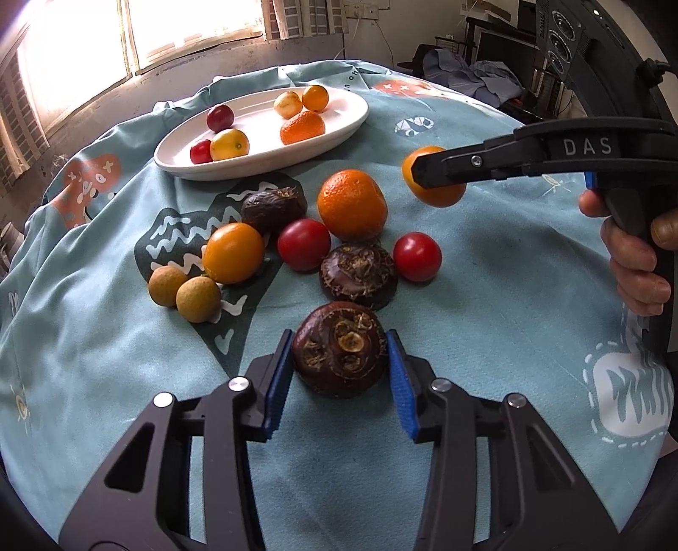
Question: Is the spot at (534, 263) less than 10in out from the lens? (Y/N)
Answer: Y.

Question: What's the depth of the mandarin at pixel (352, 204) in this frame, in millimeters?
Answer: The mandarin at pixel (352, 204) sits about 146mm away.

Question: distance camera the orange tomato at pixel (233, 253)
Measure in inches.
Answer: 5.5in, roughly.

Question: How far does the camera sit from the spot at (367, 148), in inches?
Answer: I'd estimate 9.5in.

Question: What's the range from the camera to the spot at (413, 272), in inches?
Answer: It's roughly 5.4in from the lens.

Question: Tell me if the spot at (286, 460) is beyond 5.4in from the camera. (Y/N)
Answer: N.

